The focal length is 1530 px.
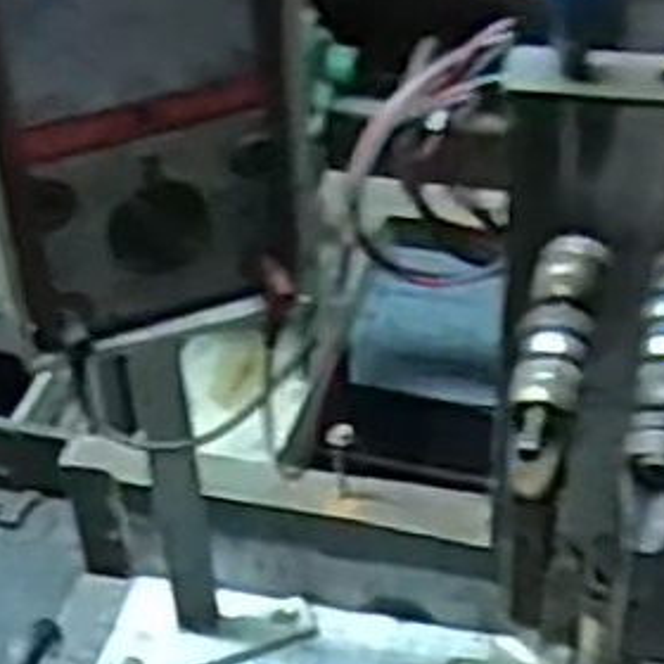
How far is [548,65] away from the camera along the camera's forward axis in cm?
53.0

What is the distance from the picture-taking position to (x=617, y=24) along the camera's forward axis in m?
0.55

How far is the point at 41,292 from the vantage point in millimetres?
588

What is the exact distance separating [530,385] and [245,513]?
0.893 feet

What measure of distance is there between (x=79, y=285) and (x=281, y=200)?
0.277ft

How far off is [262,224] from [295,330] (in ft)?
1.59

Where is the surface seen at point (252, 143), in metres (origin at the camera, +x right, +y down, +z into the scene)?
(-0.030, -0.070, 0.575)

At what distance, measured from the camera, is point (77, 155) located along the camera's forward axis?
21.60 inches

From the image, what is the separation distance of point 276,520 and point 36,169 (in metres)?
0.29

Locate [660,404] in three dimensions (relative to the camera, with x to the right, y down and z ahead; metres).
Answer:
(0.112, 0.025, 0.531)

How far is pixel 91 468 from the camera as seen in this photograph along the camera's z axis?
31.59 inches

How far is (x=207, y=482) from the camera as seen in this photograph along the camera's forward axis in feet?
2.46

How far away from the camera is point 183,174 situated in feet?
1.88

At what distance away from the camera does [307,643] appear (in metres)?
0.79

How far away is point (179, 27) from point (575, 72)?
0.14 metres

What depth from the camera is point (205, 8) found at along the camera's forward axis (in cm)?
54.5

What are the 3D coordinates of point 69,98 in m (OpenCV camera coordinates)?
(-0.094, -0.083, 0.549)
